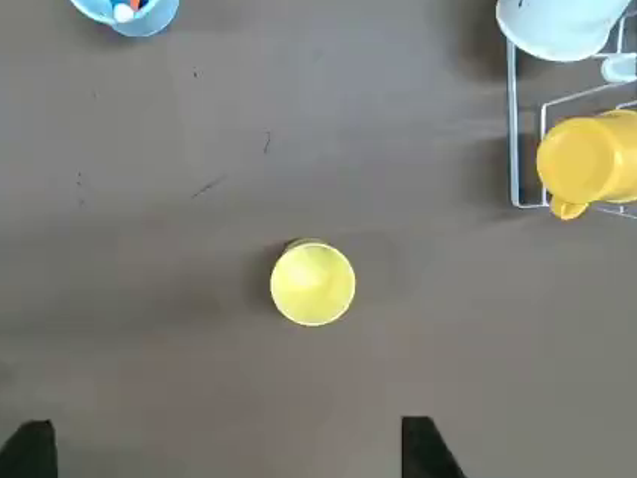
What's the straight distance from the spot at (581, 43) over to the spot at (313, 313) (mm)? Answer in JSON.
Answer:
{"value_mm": 315}
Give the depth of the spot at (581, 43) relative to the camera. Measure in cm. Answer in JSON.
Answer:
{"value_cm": 47.9}
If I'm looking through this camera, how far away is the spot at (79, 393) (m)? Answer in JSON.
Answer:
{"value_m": 0.625}
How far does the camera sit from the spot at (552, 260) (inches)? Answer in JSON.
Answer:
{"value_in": 24.9}
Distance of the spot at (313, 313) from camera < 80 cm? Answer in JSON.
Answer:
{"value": true}
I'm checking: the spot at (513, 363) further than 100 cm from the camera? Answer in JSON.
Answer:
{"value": false}
